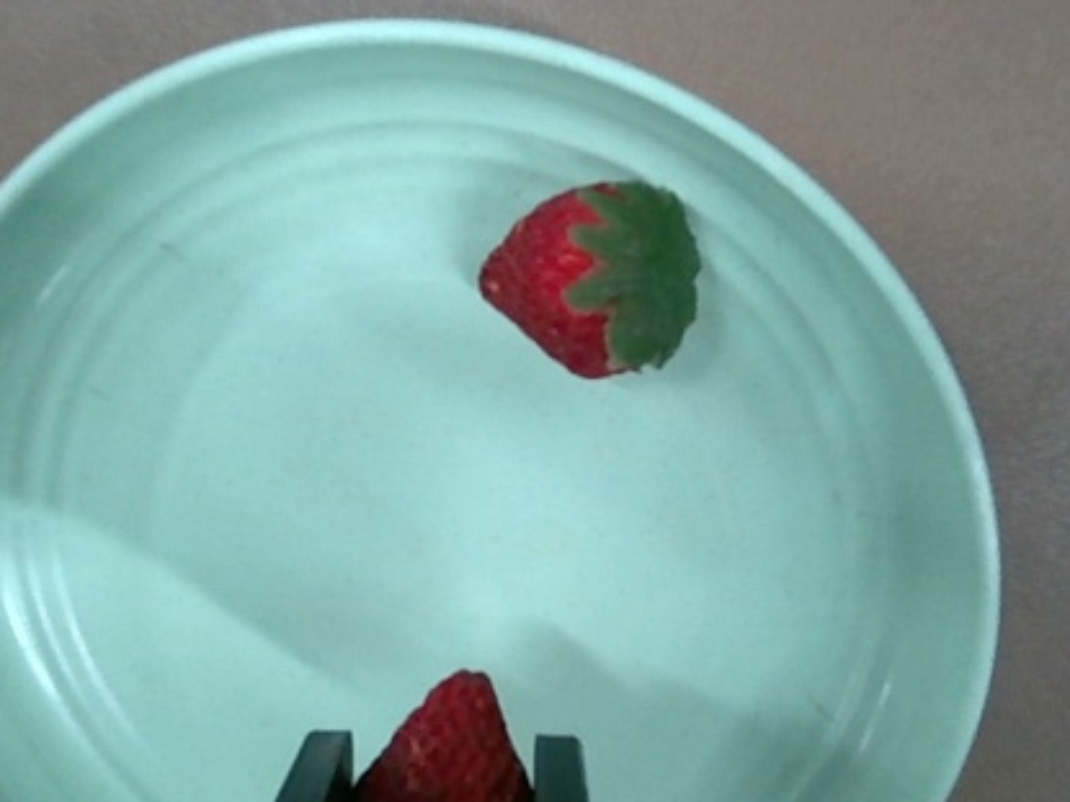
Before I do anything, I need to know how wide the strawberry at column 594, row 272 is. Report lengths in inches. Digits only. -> 1.2
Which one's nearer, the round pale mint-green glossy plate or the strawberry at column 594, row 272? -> strawberry
